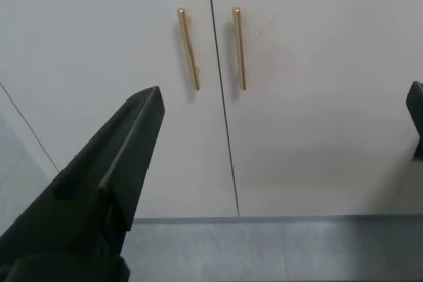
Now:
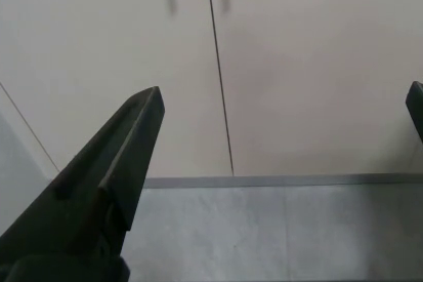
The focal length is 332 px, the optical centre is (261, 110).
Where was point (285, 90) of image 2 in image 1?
[283, 153]
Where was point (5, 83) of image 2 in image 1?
[47, 149]
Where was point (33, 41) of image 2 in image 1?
[73, 119]
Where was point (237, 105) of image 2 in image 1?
[242, 164]
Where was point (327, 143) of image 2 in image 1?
[320, 191]
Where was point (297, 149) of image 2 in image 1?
[294, 196]
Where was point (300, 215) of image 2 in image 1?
[297, 249]
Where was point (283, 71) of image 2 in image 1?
[282, 140]
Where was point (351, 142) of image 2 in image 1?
[341, 190]
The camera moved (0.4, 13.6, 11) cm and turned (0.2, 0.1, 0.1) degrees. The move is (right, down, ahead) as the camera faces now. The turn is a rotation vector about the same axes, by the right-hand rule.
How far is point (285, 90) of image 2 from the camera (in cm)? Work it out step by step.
Match in image 1: (283, 153)
Lens distortion: small
Corrected for the turn = (283, 153) rotated by (-0.2, -0.1, -0.1) degrees = (283, 154)
Parallax in y = 154 - 90 = 64 px
Pixels from centre = 154 - 110 = 44 px
Depth = (focal length * move down - pixels from centre * move ahead) / parallax = (332 * 13.6 - 44 * 11) / 64 = (4515.2 - 484) / 64 = 4031.2 / 64 = 63.0 cm
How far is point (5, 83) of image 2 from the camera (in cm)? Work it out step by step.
Match in image 1: (47, 149)
Lens distortion: too large to triangulate
Depth: about 59.8 cm
